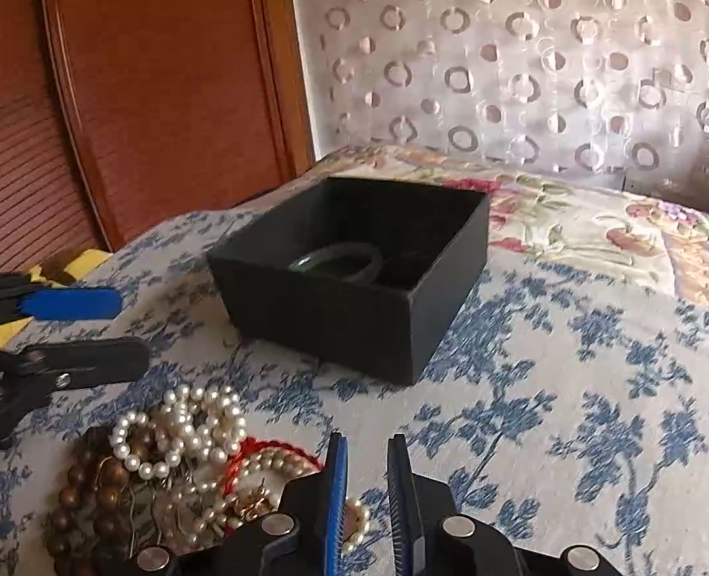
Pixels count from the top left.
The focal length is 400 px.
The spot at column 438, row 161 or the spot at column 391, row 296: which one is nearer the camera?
The spot at column 391, row 296

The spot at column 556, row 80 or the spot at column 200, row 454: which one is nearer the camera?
The spot at column 200, row 454

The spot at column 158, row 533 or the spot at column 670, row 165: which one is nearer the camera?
The spot at column 158, row 533

